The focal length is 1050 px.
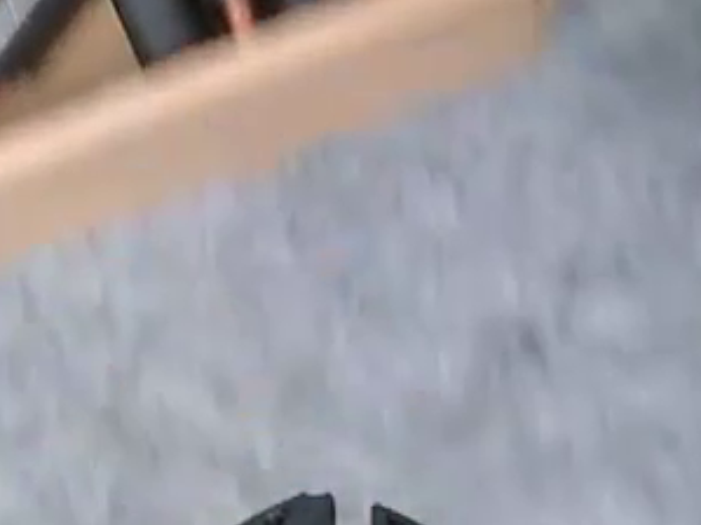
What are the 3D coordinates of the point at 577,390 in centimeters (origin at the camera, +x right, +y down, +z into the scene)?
(5.1, 2.9, 23.3)

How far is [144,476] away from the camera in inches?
9.89

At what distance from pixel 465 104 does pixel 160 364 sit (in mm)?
94

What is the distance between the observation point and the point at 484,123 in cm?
24.3

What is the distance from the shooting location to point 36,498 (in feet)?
0.839

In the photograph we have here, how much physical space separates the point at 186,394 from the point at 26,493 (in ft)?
0.151

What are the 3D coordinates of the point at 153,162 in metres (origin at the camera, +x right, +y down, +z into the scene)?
(-0.039, -0.020, 0.219)

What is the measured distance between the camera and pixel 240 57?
0.599 feet

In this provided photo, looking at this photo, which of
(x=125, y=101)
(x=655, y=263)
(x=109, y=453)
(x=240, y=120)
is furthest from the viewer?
(x=109, y=453)

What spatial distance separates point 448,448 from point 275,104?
87mm

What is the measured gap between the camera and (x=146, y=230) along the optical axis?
0.843ft

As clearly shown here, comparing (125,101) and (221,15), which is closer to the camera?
(125,101)

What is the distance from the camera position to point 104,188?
22.7cm

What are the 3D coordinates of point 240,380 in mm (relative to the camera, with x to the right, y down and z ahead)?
(-26, 28, 249)

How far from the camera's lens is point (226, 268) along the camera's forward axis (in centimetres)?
25.2

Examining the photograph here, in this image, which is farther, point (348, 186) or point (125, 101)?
point (348, 186)

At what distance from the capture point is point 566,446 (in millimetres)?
233

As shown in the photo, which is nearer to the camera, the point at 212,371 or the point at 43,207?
the point at 43,207

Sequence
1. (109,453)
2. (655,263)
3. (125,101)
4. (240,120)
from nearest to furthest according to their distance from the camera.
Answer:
1. (125,101)
2. (240,120)
3. (655,263)
4. (109,453)

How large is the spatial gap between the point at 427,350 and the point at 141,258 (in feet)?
0.236

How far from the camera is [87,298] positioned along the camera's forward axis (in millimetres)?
258

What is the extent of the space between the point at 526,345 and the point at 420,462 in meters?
0.036

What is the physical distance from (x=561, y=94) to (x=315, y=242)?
6.5cm
